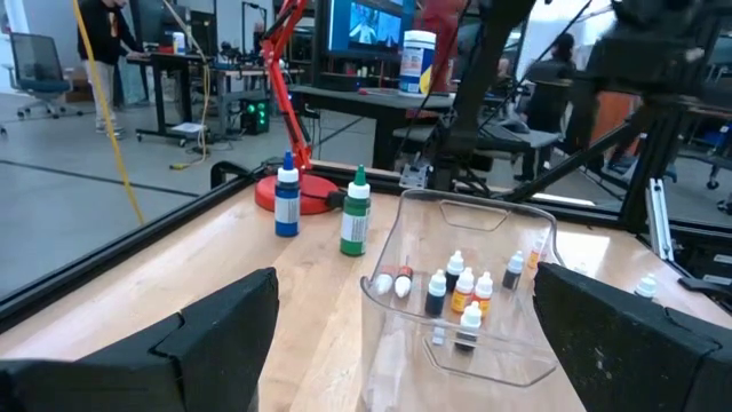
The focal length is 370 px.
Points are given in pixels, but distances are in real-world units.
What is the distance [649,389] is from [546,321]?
31 millimetres

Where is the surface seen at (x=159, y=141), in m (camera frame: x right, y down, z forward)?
(-1.975, -0.645, 3.465)

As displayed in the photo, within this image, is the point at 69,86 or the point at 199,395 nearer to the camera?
the point at 199,395

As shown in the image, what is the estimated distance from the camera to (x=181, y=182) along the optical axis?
2.616 m

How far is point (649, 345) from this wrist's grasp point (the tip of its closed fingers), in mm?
60

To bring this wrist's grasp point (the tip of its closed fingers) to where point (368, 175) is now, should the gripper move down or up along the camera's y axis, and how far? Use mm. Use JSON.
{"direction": "up", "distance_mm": 90}

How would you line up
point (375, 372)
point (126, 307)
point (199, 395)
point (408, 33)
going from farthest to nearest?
point (408, 33) → point (126, 307) → point (375, 372) → point (199, 395)

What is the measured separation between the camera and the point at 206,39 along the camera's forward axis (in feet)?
11.442

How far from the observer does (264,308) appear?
9.4 centimetres

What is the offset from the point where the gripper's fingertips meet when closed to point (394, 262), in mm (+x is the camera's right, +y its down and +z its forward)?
(17, 39, 299)

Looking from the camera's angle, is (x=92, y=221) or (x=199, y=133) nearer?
(x=92, y=221)

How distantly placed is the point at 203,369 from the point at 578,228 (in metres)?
0.705

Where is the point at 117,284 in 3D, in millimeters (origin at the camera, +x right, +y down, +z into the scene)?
(-259, 77, 377)

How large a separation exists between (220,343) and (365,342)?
25.7 cm

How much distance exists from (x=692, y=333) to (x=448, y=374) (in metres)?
0.276

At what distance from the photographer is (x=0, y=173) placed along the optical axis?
247.6cm

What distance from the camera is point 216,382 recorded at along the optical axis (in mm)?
72

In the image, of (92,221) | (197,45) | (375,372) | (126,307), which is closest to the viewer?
(375,372)

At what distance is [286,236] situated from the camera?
51.2cm

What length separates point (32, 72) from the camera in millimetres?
3479

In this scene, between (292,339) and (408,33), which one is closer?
(292,339)

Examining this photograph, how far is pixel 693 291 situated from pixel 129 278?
68.9cm

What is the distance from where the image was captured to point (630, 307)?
7.4cm

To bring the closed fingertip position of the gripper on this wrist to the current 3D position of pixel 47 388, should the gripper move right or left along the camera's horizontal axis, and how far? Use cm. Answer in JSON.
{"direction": "left", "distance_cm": 4.4}

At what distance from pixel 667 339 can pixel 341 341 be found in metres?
0.301

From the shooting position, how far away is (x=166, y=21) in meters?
3.407

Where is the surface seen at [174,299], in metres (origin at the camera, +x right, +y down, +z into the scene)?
(-0.194, 0.089, 0.367)
